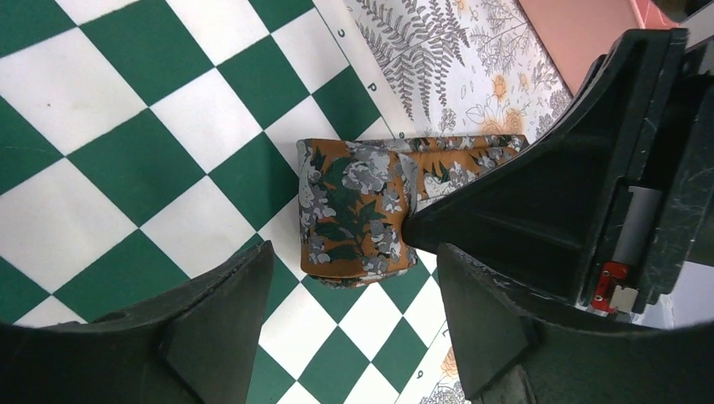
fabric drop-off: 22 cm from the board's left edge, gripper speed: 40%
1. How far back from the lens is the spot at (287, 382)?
19.1 cm
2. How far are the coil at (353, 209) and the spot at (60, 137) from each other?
11.8 cm
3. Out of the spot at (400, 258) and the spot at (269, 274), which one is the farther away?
The spot at (400, 258)
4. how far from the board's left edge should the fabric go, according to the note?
22 cm
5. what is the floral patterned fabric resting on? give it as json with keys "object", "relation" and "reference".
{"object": "floral patterned fabric", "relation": "on", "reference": "checkered board"}
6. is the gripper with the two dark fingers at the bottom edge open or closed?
it's open, with its two fingers spread apart.
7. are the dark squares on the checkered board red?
no, the dark squares on the board are green.
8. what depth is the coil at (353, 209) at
16.2 cm
